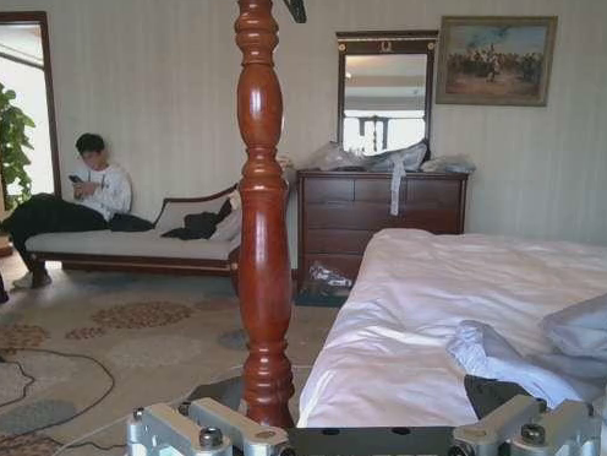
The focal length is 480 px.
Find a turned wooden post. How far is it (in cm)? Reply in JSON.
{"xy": [260, 209], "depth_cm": 84.3}
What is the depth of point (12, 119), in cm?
503.5
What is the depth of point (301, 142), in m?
3.815
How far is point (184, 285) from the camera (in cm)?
370.6
